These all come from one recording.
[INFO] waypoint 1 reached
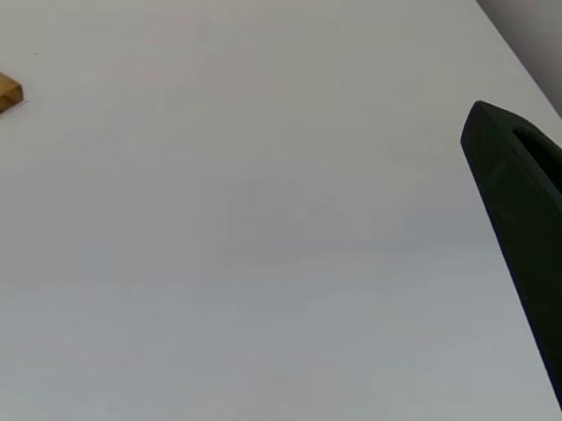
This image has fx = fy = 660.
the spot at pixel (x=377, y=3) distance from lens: 57.9 cm
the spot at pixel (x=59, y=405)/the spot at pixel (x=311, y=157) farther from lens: The spot at pixel (x=311, y=157)
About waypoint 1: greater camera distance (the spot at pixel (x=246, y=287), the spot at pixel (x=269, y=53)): The spot at pixel (x=269, y=53)
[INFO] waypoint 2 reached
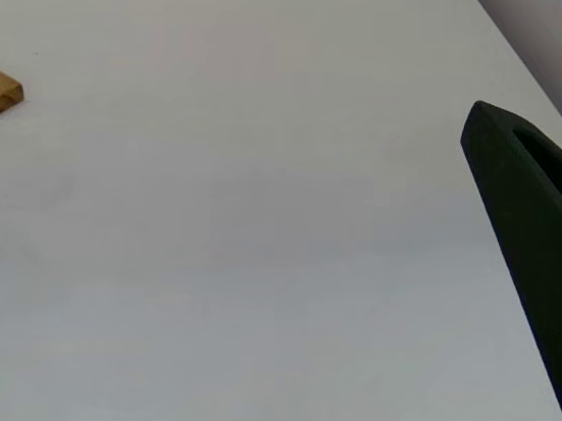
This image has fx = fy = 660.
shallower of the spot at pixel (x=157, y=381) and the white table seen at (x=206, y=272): The spot at pixel (x=157, y=381)
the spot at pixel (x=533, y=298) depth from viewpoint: 11.1 cm
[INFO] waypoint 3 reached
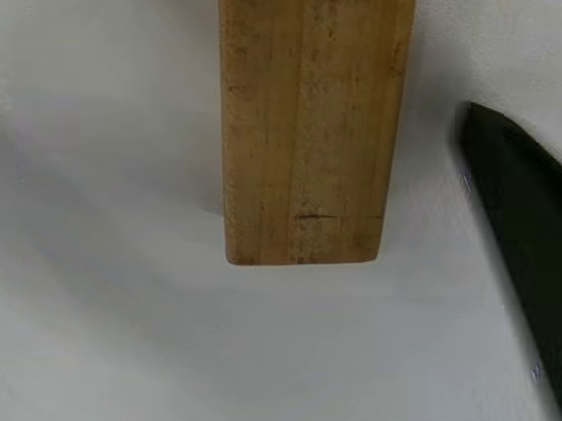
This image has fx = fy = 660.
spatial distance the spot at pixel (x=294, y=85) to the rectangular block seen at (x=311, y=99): 0.4 cm
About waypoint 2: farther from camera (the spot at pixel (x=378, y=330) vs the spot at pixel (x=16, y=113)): The spot at pixel (x=16, y=113)
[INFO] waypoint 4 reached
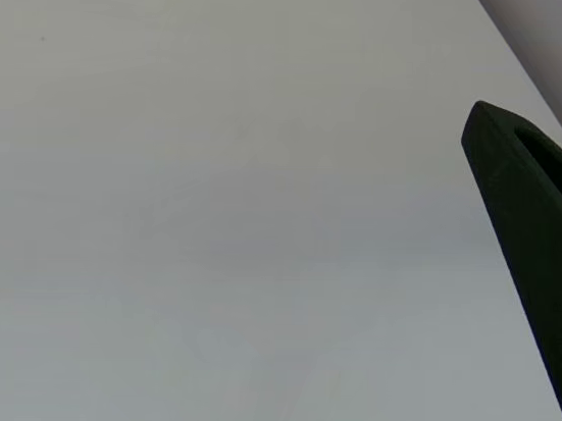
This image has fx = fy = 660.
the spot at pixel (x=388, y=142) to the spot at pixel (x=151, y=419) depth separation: 16.4 cm
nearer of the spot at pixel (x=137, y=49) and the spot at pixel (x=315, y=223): The spot at pixel (x=315, y=223)
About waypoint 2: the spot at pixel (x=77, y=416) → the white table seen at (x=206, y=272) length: 9.7 cm
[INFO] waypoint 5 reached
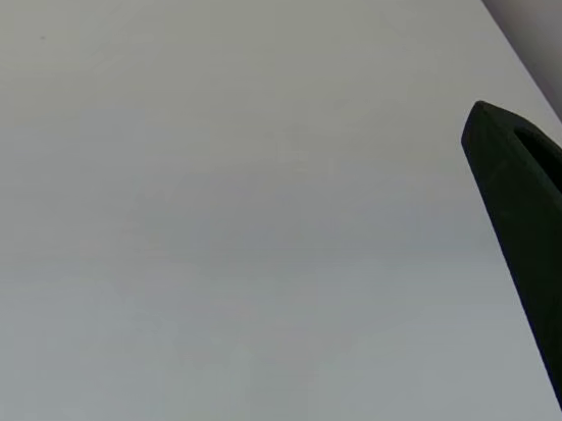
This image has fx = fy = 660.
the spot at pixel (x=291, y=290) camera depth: 33.1 cm
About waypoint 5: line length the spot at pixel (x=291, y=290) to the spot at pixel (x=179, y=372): 7.3 cm
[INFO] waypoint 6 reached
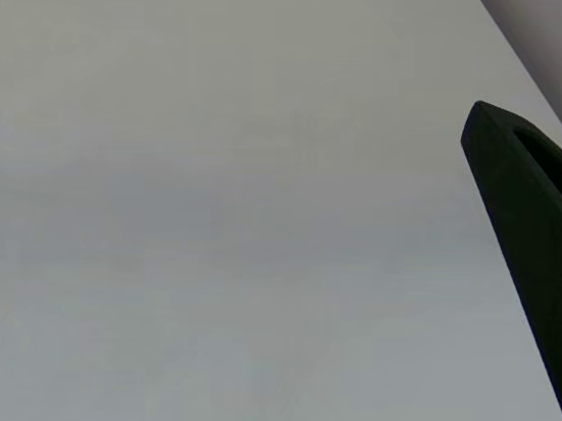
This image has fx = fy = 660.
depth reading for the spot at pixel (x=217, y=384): 28.6 cm
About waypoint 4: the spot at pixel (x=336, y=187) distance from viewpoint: 39.3 cm
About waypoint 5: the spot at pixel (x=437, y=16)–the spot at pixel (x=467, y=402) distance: 36.6 cm
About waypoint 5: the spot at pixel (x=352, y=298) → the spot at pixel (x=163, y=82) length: 20.4 cm
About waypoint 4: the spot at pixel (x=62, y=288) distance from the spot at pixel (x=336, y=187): 16.8 cm
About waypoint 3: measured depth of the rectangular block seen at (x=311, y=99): 10.7 cm
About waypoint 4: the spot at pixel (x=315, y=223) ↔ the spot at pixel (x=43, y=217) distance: 14.6 cm
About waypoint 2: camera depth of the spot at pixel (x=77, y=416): 26.7 cm
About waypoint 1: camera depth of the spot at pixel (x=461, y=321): 33.4 cm
